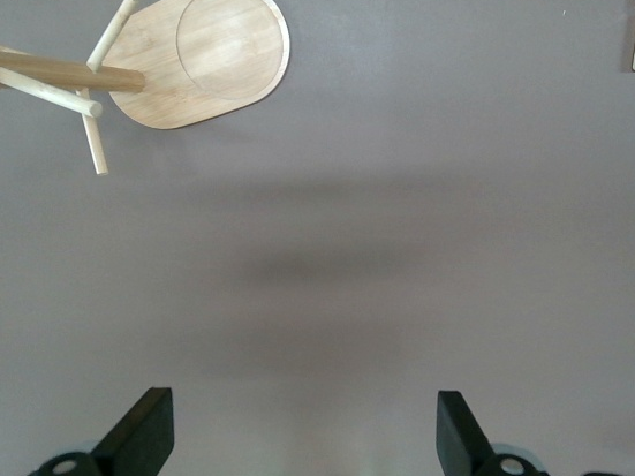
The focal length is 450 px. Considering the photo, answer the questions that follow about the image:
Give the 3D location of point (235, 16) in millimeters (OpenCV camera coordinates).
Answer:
(-91, -245, 490)

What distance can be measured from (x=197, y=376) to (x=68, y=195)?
11.72 inches

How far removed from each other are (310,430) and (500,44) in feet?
1.911

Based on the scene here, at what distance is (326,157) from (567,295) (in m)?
0.379

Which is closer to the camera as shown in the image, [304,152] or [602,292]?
[304,152]

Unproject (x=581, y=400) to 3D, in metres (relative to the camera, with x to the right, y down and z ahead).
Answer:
(0.391, 0.241, 0.647)

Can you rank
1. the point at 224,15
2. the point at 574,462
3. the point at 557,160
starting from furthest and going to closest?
1. the point at 574,462
2. the point at 557,160
3. the point at 224,15

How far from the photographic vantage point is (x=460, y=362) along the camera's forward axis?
631mm

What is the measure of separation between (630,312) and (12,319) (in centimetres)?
85.2

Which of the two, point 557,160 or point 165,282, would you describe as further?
point 165,282

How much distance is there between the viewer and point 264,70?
1.667 ft

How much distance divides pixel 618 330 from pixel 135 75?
0.705 m

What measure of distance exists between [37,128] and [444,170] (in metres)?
0.496

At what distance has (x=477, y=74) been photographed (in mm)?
511

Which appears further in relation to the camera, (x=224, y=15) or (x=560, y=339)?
(x=560, y=339)

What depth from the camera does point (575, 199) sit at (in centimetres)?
55.5

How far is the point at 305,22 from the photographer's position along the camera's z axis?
0.499 metres

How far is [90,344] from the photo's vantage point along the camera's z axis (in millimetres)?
631

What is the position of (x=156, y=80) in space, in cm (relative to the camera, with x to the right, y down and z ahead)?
(-18.5, -18.1, 51.3)

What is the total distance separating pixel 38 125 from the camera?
54.1cm

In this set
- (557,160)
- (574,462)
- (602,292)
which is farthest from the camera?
(574,462)

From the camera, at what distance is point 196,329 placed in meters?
0.622

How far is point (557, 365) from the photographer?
63.0cm
